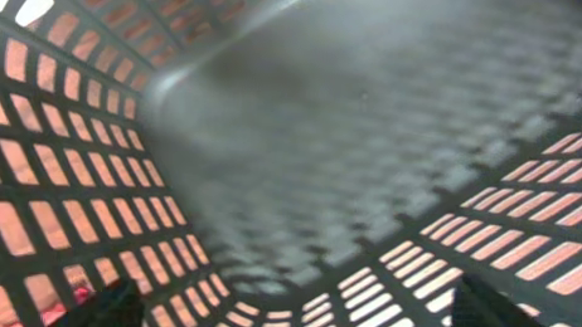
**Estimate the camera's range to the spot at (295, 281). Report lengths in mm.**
316 mm

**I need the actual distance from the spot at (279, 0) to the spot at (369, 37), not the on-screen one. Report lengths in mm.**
83 mm

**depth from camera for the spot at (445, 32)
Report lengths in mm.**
336 mm

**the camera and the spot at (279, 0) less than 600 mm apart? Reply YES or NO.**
YES

